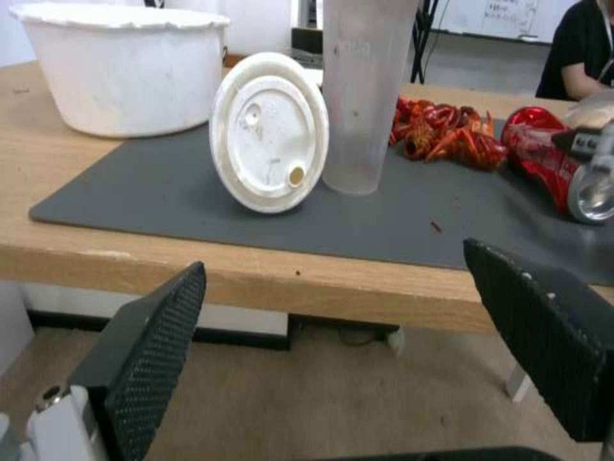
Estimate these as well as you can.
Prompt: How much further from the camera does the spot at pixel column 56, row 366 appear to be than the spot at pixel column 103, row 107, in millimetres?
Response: 712

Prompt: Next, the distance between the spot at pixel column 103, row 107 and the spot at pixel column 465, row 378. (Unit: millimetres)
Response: 1234

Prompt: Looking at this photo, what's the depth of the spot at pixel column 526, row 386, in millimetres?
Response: 1049

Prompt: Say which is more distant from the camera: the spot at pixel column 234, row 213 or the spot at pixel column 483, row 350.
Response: spot at pixel column 483, row 350

